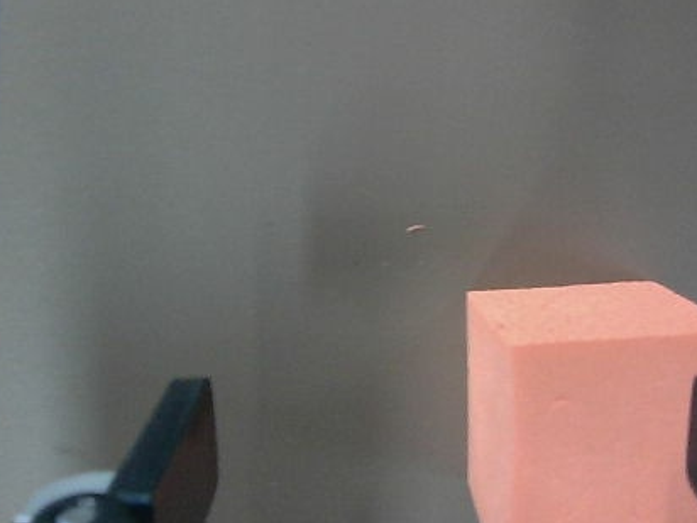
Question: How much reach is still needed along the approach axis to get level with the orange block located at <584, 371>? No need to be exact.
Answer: Around 3 centimeters.

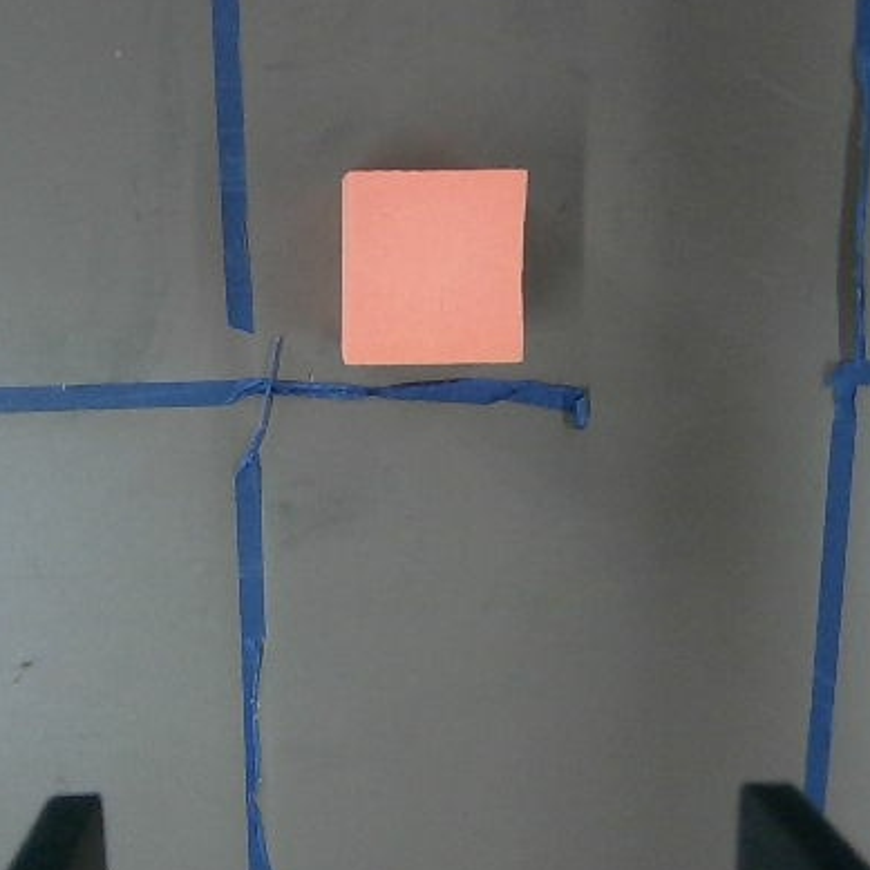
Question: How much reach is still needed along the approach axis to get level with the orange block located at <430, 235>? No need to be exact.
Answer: Around 18 centimeters.

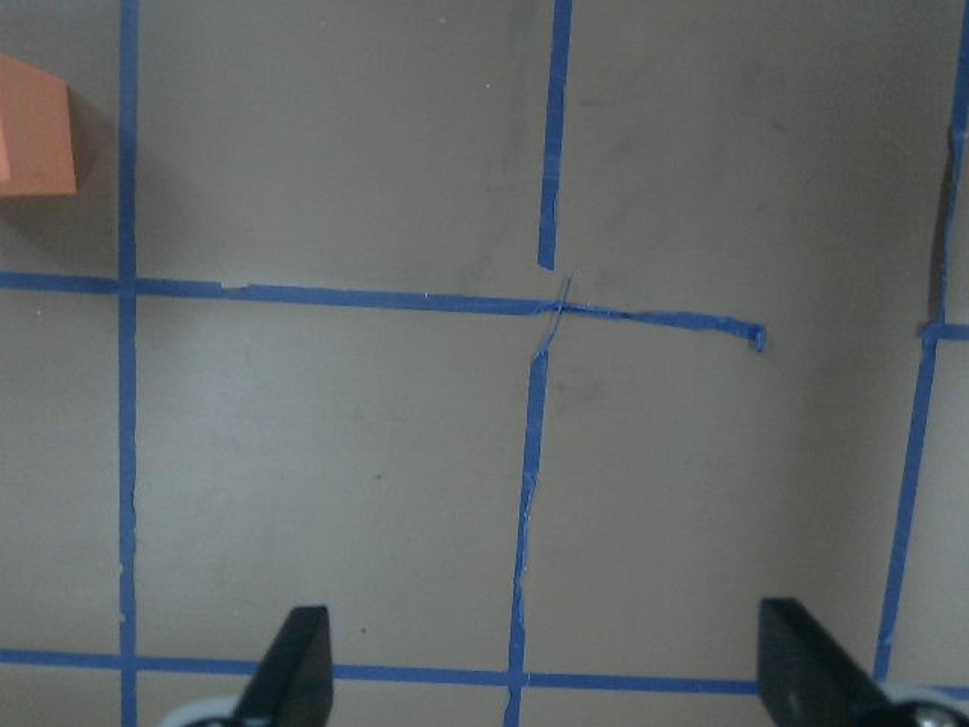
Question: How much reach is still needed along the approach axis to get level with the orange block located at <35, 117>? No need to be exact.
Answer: Around 22 centimeters.

